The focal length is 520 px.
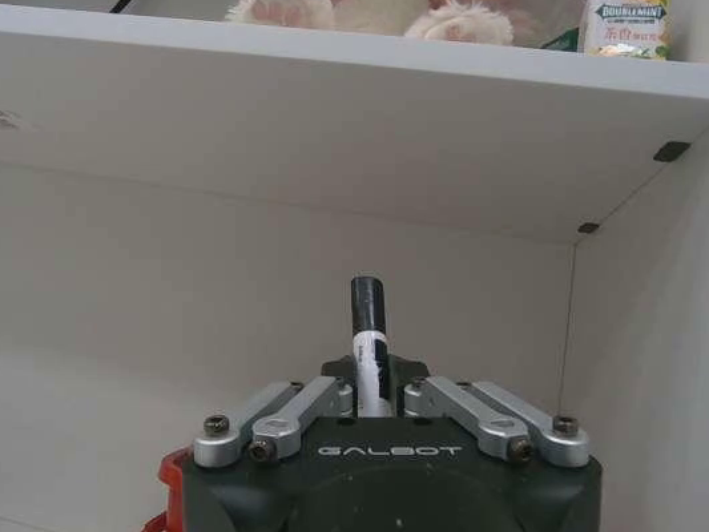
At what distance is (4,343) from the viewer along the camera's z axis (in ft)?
1.61

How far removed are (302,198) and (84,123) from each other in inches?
7.22

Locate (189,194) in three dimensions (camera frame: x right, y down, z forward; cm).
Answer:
(-16.1, -7.0, 50.4)

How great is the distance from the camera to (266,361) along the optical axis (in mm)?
459

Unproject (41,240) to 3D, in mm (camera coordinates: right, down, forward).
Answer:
(-313, -26, 511)

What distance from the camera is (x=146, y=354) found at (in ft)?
1.55

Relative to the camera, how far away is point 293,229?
484mm

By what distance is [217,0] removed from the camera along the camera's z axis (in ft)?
1.81

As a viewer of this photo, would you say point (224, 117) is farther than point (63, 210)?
No

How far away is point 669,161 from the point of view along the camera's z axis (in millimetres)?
282

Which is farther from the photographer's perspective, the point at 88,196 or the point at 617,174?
the point at 88,196

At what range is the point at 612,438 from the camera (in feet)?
1.01

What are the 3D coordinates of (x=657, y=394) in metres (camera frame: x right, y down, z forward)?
(0.150, 0.063, 0.259)

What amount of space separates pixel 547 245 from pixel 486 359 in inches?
4.50

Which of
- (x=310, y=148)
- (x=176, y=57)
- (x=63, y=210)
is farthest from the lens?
(x=63, y=210)

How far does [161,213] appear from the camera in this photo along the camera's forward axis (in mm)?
503

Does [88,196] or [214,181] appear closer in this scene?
[214,181]

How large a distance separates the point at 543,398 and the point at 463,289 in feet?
0.36

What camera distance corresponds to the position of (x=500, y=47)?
0.793ft

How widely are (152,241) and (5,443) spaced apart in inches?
8.84

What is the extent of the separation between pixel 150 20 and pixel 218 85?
4.7 centimetres

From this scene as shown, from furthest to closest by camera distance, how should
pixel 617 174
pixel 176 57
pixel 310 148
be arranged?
pixel 310 148
pixel 617 174
pixel 176 57

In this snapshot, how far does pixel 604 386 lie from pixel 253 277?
0.30m
